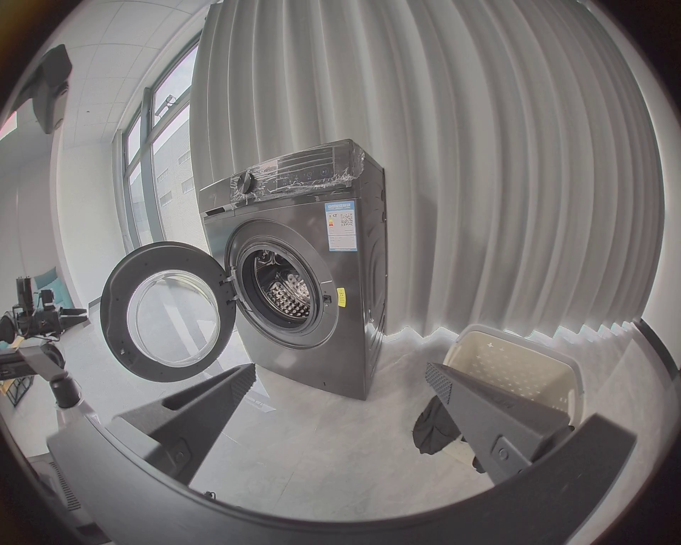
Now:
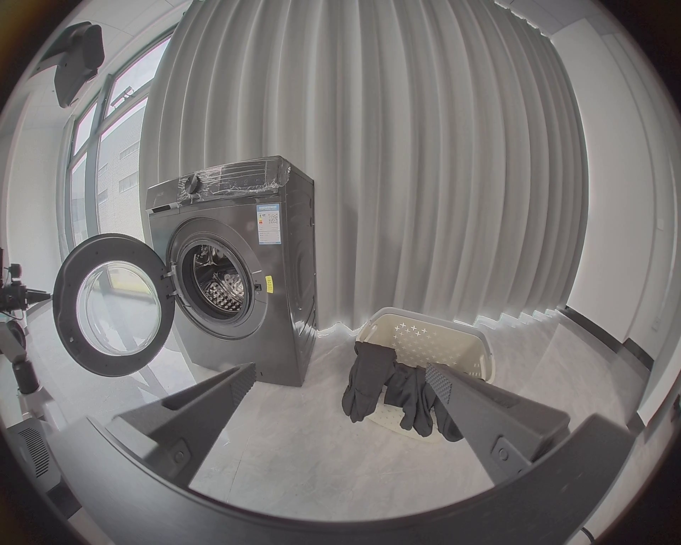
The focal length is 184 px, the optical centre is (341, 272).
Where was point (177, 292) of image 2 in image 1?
[238, 296]
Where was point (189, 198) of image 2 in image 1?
[244, 198]
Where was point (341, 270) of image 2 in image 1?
[415, 270]
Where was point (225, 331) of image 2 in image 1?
[290, 340]
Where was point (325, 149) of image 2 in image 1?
[393, 131]
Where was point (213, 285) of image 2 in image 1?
[276, 285]
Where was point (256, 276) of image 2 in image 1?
[326, 287]
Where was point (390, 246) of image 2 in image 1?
[473, 244]
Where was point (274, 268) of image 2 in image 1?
[348, 278]
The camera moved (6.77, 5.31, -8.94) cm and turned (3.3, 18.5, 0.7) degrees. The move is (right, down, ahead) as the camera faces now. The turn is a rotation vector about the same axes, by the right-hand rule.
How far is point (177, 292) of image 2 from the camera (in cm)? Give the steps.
In image 1: (238, 296)
Lens distortion: too large to triangulate
Depth by eye ≈ 56.9 cm
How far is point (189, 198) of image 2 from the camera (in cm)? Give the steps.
In image 1: (244, 198)
Lens distortion: too large to triangulate
Depth by eye ≈ 44.4 cm
